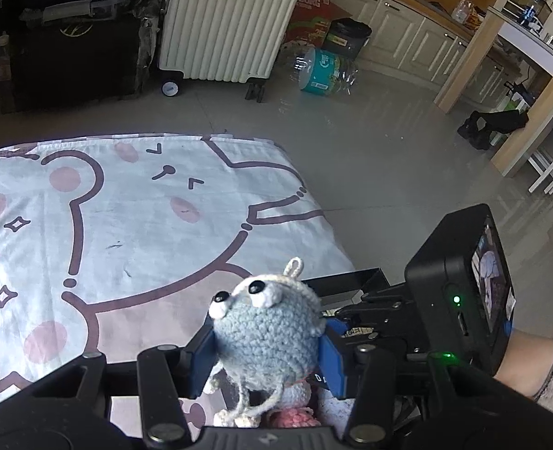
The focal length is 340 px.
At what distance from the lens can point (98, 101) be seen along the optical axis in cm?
80.1

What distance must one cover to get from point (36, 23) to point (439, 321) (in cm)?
96.6

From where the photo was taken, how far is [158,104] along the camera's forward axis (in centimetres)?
87.4

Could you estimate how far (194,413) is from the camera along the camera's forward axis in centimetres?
26.7

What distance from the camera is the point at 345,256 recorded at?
1.534 ft

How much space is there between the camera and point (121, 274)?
1.099 ft

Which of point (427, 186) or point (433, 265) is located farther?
point (427, 186)

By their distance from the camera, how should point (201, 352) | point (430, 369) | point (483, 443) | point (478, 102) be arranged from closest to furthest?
point (483, 443)
point (430, 369)
point (201, 352)
point (478, 102)

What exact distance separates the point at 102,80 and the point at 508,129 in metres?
1.74

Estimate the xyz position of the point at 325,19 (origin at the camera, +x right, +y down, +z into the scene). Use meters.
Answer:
(0.197, -0.826, 1.182)

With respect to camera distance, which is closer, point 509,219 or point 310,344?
point 310,344

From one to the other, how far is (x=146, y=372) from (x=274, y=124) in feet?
3.14

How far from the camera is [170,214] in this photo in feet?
1.35

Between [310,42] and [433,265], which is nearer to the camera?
[433,265]

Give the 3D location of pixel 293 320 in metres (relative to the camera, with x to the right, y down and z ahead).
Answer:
(0.007, 0.036, 0.126)

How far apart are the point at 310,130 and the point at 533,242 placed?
1.07 meters

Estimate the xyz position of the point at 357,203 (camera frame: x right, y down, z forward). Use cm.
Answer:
(20.4, -5.5, 85.0)

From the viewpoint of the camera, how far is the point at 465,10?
2.04 metres

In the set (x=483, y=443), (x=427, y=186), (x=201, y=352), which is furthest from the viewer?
(x=427, y=186)

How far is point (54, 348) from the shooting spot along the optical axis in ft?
0.84

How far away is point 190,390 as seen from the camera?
0.310ft

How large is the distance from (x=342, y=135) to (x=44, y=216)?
91.8 centimetres

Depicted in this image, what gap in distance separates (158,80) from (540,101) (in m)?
1.68
